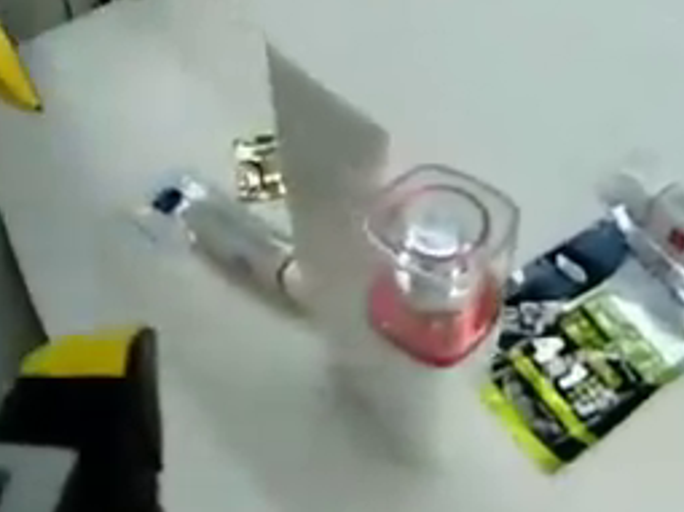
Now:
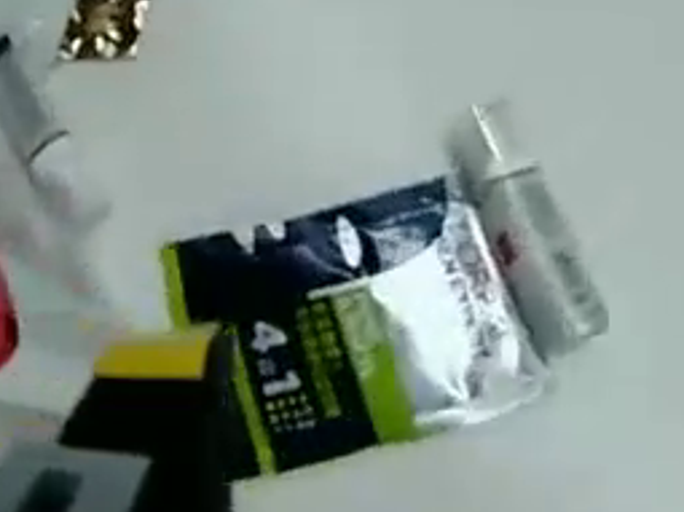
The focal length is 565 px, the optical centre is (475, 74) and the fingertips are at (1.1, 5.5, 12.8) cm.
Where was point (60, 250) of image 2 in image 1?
[322, 346]
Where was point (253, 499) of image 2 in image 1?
[584, 475]
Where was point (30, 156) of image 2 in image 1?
[277, 269]
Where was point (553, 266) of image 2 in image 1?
out of view
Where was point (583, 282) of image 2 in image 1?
out of view
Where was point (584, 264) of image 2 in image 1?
out of view
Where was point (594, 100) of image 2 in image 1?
[677, 146]
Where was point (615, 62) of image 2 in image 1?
[678, 121]
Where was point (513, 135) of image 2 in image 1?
[650, 169]
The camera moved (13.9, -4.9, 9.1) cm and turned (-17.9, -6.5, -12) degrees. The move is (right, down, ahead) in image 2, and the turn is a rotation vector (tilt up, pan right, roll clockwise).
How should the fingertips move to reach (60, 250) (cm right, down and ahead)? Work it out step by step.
Match in image 1: (322, 346)
Lens distortion: too large to triangulate
Depth by eye ~ 21.6 cm
Right of the camera ~ -20.8 cm
Down from the camera ~ 8.8 cm
From the fingertips = (right, down, depth) - fingertips = (-20.8, 8.8, 21.6) - (1.1, 5.5, 12.8) = (-21.9, 3.3, 8.8) cm
Would the fingertips close on that exact spot? no
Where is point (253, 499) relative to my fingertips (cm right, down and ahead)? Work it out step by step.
Match in image 1: (584, 475)
Lens distortion: too large to triangulate
Depth by eye ~ 17.1 cm
Right of the camera ~ -9.2 cm
Down from the camera ~ 17.7 cm
From the fingertips = (right, down, depth) - fingertips = (-9.2, 17.7, 17.1) - (1.1, 5.5, 12.8) = (-10.3, 12.2, 4.3) cm
Would the fingertips close on that exact spot? no
